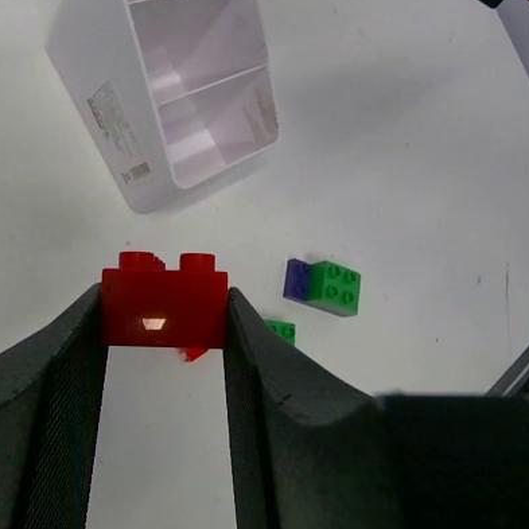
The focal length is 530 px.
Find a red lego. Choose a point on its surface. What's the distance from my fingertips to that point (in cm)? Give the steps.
Where the fingertips would meet: pixel (165, 294), depth ~ 14.9 cm
Red lego: pixel (163, 307), depth ~ 12.8 cm
Forward = object depth - fingertip depth = 12.8 - 14.9 = -2.1 cm
Right of the fingertips ~ 0.0 cm
Down from the fingertips ~ 0.1 cm
Straight-line distance = sqrt(forward**2 + right**2 + down**2) = sqrt((-2.1)**2 + 0.0**2 + 0.1**2) = 2.1 cm
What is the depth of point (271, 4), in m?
0.480
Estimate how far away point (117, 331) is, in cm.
12.8
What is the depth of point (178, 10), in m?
0.315
